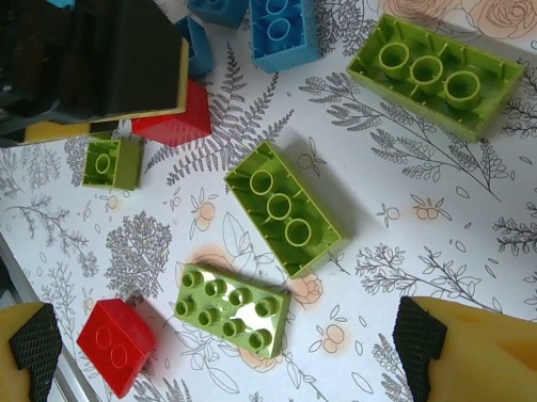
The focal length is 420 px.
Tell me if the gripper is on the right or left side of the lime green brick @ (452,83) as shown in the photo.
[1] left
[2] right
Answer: 1
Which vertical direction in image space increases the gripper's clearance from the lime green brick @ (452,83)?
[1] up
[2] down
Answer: 2
